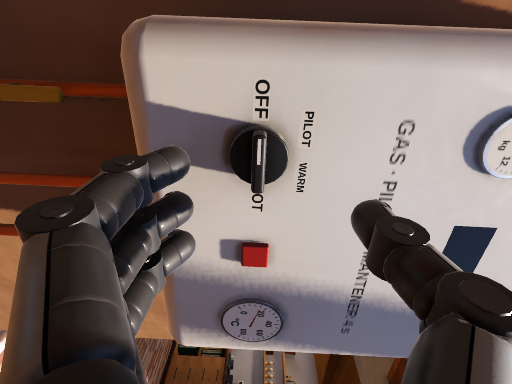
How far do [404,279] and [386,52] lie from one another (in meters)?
0.144

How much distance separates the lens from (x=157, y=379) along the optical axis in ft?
11.899

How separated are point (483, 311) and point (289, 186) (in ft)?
0.497

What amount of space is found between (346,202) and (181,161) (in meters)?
0.149

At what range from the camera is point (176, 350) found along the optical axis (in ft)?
13.710

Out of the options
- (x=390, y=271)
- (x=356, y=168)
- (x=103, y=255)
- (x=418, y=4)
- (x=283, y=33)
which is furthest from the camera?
(x=418, y=4)

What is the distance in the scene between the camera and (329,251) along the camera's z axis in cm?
24.7

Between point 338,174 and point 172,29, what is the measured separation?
0.149 meters

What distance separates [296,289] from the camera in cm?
27.1

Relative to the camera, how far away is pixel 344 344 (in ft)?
1.013

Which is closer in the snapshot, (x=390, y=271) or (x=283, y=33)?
(x=390, y=271)

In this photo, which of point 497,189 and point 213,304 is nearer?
point 497,189

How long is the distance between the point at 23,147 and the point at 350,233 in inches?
19.04

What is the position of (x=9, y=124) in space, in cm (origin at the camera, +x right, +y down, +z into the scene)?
(-36.0, -9.9, 40.9)

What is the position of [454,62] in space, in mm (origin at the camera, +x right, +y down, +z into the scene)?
(123, -81, 174)

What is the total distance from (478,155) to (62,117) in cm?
48.7

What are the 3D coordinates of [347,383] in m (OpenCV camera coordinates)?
(1.039, 2.174, 3.182)

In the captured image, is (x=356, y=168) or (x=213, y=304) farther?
(x=213, y=304)

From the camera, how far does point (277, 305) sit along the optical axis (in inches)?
11.13

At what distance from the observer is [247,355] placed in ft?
15.084

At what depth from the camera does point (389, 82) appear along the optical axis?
0.180 meters

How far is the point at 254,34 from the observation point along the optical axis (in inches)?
6.90

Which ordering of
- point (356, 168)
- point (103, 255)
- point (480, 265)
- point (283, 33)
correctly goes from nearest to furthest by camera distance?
1. point (103, 255)
2. point (283, 33)
3. point (356, 168)
4. point (480, 265)
